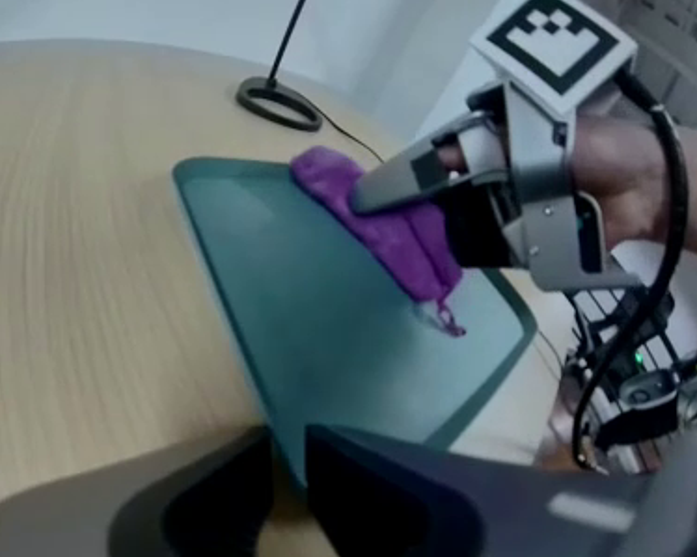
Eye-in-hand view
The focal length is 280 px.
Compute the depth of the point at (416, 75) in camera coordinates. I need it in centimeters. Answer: 89.2 cm.
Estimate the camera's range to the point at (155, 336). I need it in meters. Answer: 0.102 m.
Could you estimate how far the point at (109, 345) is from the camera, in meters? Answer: 0.086 m.
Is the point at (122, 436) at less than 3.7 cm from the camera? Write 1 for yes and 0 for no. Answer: 0
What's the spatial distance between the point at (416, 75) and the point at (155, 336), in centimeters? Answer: 112.6 cm.
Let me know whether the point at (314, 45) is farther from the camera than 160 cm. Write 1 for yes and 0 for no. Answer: 0
